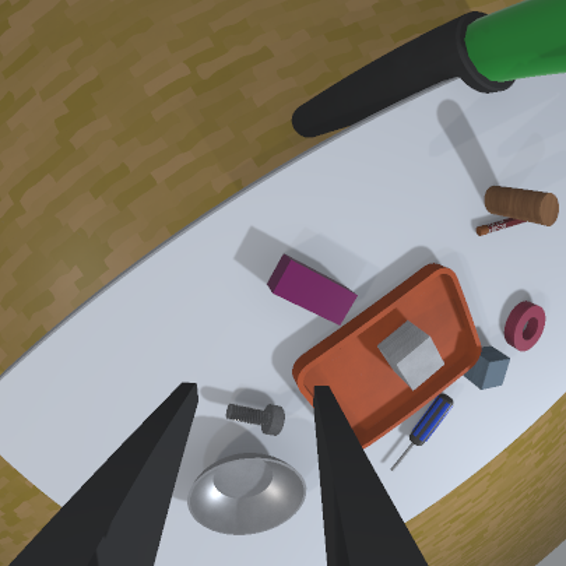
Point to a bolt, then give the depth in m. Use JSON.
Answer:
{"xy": [257, 417], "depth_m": 0.334}

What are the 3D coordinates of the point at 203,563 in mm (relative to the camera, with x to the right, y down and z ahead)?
(-117, 397, 413)

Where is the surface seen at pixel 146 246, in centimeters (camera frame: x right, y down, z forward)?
(-34.4, -9.4, 88.7)

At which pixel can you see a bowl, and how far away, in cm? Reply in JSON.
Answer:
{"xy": [246, 494], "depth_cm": 38.1}

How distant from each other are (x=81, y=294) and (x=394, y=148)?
0.858m

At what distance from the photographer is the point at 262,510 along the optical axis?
377mm

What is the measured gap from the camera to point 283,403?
0.360m

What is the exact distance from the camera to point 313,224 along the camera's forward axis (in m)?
0.317

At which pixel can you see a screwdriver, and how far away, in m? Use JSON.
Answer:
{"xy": [428, 424], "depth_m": 0.395}

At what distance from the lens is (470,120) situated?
0.321 metres

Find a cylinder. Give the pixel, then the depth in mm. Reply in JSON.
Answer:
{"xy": [523, 204], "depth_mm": 294}

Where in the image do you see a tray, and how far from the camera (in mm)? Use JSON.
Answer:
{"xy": [368, 368], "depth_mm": 368}

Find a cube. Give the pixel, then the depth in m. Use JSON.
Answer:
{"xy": [411, 354], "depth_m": 0.324}

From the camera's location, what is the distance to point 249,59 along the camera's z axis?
812 millimetres

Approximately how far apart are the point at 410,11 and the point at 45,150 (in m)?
1.069

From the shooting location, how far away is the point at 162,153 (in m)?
0.834

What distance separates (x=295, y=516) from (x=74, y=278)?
30.79 inches

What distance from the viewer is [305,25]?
812 mm

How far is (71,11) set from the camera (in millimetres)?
664
